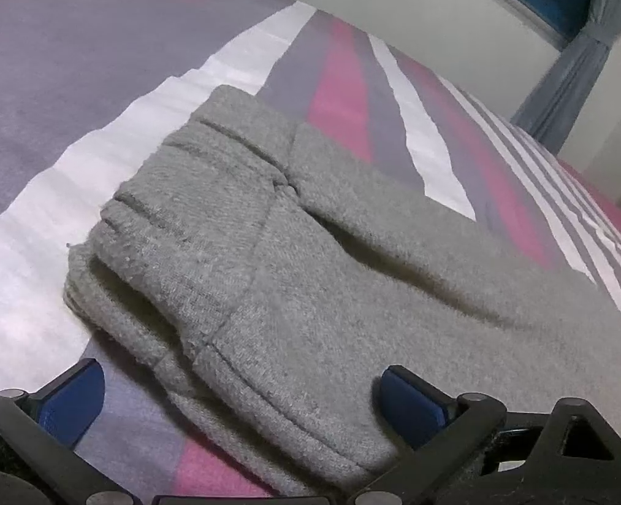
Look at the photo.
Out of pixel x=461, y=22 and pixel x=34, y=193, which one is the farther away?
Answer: pixel x=461, y=22
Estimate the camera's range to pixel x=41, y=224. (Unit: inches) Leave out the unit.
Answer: 5.7
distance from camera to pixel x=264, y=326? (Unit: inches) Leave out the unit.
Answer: 4.7
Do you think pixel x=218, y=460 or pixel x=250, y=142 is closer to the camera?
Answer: pixel x=218, y=460
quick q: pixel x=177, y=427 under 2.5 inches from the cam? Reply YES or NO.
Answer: NO.
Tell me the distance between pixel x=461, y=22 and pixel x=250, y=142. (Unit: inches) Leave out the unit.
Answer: 79.8
